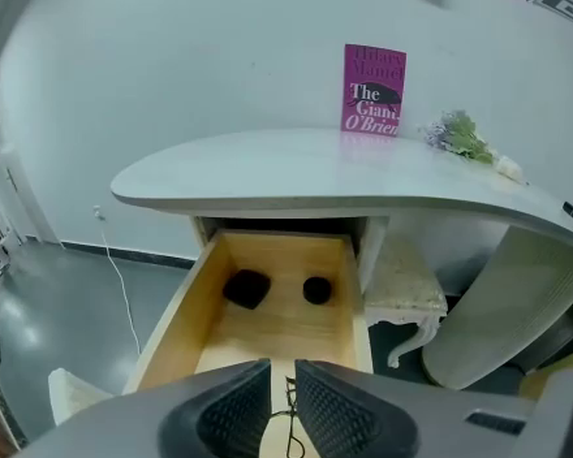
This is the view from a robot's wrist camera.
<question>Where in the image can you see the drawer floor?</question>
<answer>column 275, row 324</answer>
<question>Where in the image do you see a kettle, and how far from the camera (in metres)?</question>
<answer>I don't see any kettle in this image.</answer>
